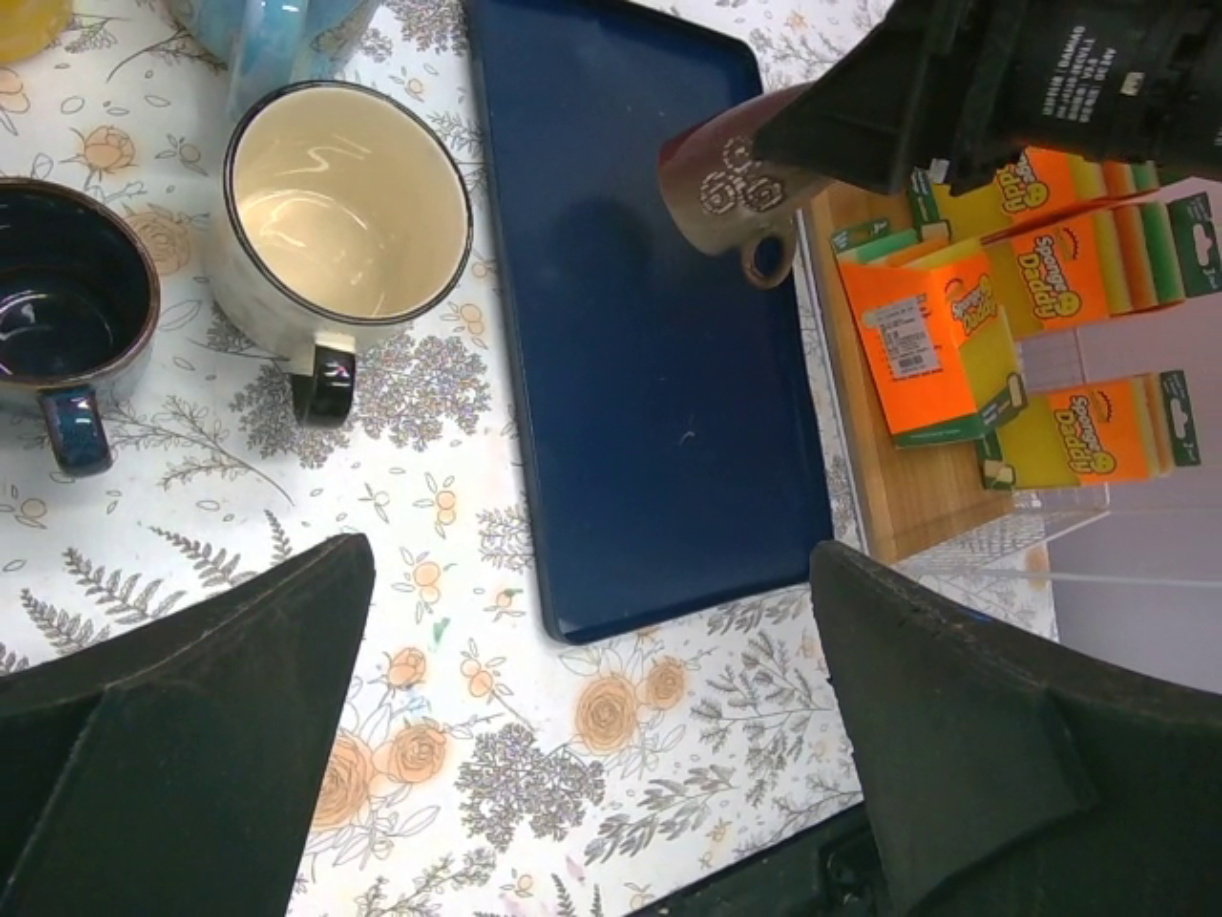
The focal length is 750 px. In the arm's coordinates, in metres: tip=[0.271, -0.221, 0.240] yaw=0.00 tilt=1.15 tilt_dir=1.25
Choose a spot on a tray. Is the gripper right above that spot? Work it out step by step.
Tray: at (676, 486)
Where the gripper would land: (303, 574)
Gap right in the image ≈ 0.204 m
Gap up in the image ≈ 0.056 m
Image right, in the arm's axes = (cos(yaw), sin(yaw)) = (cos(0.00), sin(0.00)) = (1.000, 0.000)
Image up, in the arm's axes = (-sin(yaw), cos(yaw)) = (0.000, 1.000)
Move = gap right · image right + gap up · image up = 0.204 · (1.000, 0.000) + 0.056 · (0.000, 1.000) = (0.204, 0.056) m
Goal = tip + move = (0.271, -0.221) + (0.204, 0.056) = (0.475, -0.165) m
Distance to move = √(0.204² + 0.056²) = 0.212 m
Lined up (within 0.02 m)? 0.212 ≥ 0.02, so no
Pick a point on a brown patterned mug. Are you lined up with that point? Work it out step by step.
Brown patterned mug: at (728, 199)
Where the gripper would land: (303, 574)
Gap right in the image ≈ 0.169 m
Gap up in the image ≈ 0.190 m
Image right, in the arm's axes = (cos(yaw), sin(yaw)) = (cos(0.00), sin(0.00)) = (1.000, 0.000)
Image up, in the arm's axes = (-sin(yaw), cos(yaw)) = (0.000, 1.000)
Move = gap right · image right + gap up · image up = 0.169 · (1.000, 0.000) + 0.190 · (0.000, 1.000) = (0.169, 0.190) m
Goal = tip + move = (0.271, -0.221) + (0.169, 0.190) = (0.440, -0.031) m
Distance to move = √(0.169² + 0.190²) = 0.254 m
Lined up (within 0.02 m)? 0.254 ≥ 0.02, so no
